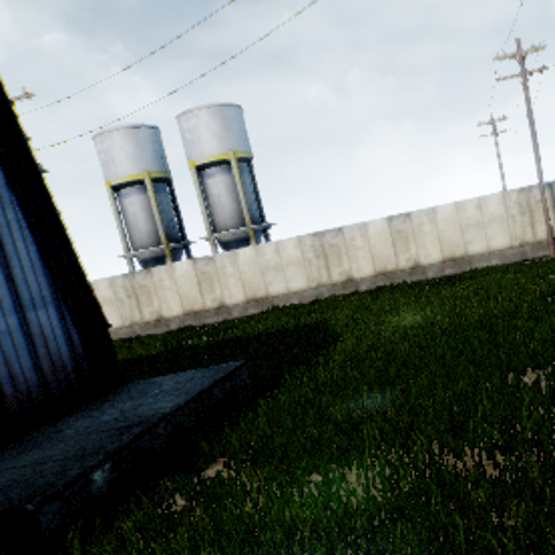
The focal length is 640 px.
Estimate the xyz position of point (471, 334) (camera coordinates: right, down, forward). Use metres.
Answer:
(4.40, 1.31, 14.02)

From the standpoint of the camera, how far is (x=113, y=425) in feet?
39.0

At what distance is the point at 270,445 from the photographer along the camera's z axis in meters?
9.52

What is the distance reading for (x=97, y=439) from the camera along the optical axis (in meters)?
11.0

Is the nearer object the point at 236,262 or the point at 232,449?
the point at 232,449

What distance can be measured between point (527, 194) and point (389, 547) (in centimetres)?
2960

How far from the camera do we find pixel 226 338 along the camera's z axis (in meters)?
24.5

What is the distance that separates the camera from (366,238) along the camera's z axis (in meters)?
34.3

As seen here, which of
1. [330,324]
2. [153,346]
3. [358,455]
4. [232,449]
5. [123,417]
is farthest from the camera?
[153,346]

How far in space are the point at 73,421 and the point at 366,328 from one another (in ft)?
28.9

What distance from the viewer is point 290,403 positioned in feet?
38.7

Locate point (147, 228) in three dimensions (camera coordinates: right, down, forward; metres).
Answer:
(-8.00, -2.89, 44.32)

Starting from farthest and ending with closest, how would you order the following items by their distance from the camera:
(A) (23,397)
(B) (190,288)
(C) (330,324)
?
(B) (190,288) → (C) (330,324) → (A) (23,397)

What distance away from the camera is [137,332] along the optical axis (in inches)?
1505

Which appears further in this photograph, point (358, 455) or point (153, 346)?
point (153, 346)

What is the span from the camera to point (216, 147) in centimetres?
4212

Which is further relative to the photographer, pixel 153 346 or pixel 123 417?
pixel 153 346

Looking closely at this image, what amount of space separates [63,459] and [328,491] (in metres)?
4.80

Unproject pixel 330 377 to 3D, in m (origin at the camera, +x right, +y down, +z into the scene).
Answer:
(1.06, 1.98, 12.47)

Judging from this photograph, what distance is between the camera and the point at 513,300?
56.8 ft

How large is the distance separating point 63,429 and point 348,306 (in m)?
15.2

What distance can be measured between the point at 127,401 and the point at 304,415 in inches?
186

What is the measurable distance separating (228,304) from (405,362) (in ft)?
79.6
